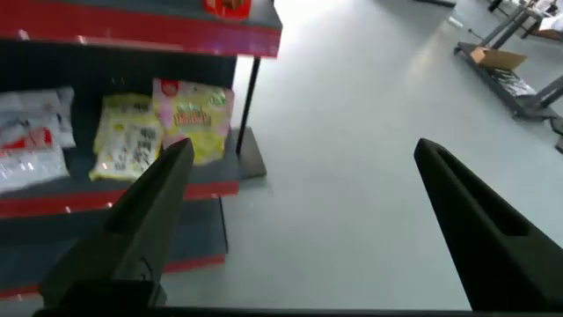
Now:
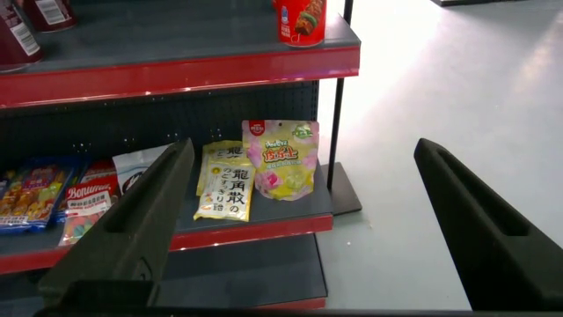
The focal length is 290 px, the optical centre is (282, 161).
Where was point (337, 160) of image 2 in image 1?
[248, 125]
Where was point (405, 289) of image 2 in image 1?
[296, 244]
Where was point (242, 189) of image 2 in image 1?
[148, 149]
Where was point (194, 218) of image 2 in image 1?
[92, 179]
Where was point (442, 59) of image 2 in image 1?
[353, 41]
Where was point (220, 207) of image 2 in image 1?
[122, 167]
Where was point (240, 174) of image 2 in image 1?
[147, 134]
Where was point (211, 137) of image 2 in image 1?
[112, 87]
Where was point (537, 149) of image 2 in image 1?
[409, 133]
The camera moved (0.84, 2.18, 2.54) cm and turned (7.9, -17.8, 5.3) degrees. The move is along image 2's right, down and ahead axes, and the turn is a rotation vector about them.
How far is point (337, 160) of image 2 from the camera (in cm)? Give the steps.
In image 1: (248, 125)
Lens distortion: small
Without the rotation = (248, 125) rotated by (-7.9, 17.8, -5.3) degrees = (338, 164)
Shift in y = 164 - 160 = 4 px, too small to triangulate
Estimated depth: about 149.8 cm
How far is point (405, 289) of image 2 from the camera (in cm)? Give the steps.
In image 1: (296, 244)
Lens distortion: small
Without the rotation = (296, 244) rotated by (-7.9, 17.8, -5.3) degrees = (405, 291)
Shift in y = 291 - 289 = 2 px, too small to triangulate
Estimated depth: about 107.2 cm
